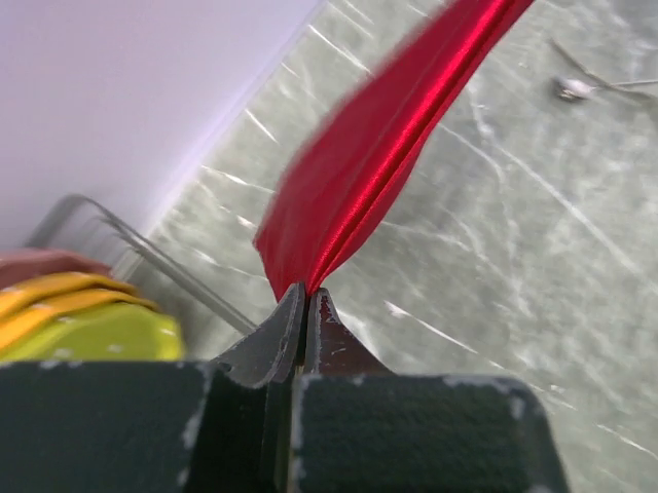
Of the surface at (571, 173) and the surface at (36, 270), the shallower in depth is the surface at (36, 270).
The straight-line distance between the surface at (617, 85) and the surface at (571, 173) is 5.1 inches.
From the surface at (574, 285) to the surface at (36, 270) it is 18.8 inches.
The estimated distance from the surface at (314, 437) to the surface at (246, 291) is 16.4 inches.
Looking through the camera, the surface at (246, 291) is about 17.2 inches away.
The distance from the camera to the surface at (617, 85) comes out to 18.0 inches.
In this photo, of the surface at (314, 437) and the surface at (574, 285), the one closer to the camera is the surface at (314, 437).
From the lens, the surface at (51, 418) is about 1.2 inches away.
